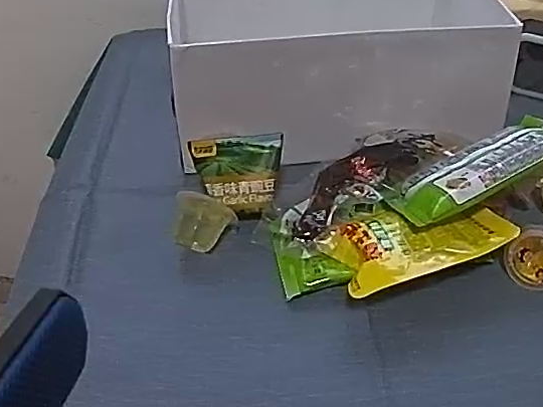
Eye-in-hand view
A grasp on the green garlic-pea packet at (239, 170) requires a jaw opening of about 60 mm.
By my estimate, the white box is 472 mm from the camera.
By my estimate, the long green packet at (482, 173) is 420 mm from the camera.
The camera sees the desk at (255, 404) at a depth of 329 mm.
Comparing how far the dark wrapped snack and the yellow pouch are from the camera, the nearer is the yellow pouch.
